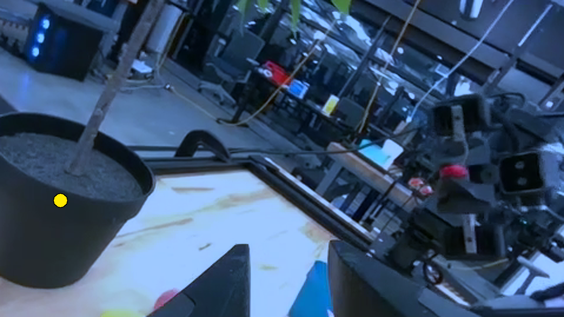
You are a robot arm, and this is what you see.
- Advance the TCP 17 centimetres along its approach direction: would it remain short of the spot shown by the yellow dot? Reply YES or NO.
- NO
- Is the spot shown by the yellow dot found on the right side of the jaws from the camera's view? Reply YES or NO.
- NO
